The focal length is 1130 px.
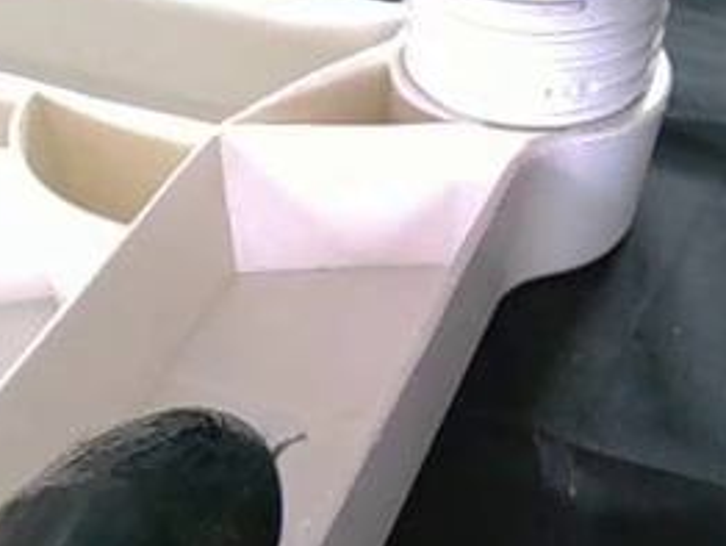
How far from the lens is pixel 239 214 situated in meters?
0.215

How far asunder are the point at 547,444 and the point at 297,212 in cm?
6.4

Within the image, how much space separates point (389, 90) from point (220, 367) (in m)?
0.069

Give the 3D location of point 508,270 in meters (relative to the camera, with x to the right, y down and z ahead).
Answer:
(0.030, 0.000, 0.231)

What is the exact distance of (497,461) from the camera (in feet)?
0.679

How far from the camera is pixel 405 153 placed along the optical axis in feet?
0.698

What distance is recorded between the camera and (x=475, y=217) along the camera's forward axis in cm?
21.2

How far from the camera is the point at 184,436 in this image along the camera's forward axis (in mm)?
93

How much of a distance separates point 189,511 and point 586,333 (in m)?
0.163

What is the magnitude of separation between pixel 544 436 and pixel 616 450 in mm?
14

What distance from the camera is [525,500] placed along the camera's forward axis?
0.656ft

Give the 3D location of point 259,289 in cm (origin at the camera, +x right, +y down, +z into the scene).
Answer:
(-1.9, 0.4, 21.6)

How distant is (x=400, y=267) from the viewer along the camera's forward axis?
8.70 inches

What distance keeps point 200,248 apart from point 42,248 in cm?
3.1

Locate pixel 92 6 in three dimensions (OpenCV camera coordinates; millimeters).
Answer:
(-58, -57, 258)

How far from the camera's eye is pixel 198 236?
20.6 cm

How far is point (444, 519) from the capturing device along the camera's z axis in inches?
7.70
